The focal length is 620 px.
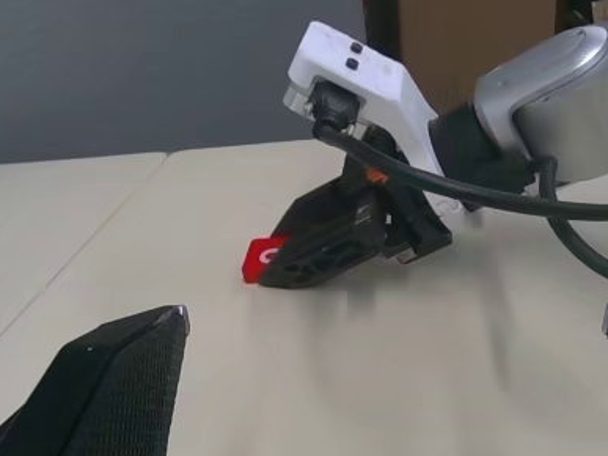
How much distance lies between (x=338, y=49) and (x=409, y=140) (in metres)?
0.050

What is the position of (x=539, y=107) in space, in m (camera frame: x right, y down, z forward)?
(0.100, -0.051, 0.259)

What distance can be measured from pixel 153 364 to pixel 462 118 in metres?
0.224

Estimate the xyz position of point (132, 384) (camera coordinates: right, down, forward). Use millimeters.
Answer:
(-22, 20, 80)

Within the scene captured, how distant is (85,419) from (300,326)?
265 millimetres

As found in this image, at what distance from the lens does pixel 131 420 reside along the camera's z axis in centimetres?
7.9

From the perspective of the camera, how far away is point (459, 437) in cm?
24.5

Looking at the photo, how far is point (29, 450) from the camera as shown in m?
0.063

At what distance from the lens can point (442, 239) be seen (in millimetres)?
307

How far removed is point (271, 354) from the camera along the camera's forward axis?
31.4 cm

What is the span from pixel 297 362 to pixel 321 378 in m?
0.017

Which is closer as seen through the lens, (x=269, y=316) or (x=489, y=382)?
(x=489, y=382)

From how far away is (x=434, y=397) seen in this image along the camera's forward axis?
267mm

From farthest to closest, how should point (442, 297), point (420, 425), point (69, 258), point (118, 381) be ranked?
point (69, 258) → point (442, 297) → point (420, 425) → point (118, 381)

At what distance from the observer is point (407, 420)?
258 millimetres

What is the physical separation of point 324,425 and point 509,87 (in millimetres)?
168

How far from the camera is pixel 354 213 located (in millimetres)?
304

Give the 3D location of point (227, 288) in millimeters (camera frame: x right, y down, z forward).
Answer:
(-46, 37, 377)

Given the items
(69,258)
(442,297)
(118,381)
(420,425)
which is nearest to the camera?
(118,381)

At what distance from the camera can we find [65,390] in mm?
70

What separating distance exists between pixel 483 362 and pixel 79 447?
0.243 metres

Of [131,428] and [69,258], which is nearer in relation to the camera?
[131,428]

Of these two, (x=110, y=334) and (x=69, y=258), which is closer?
(x=110, y=334)
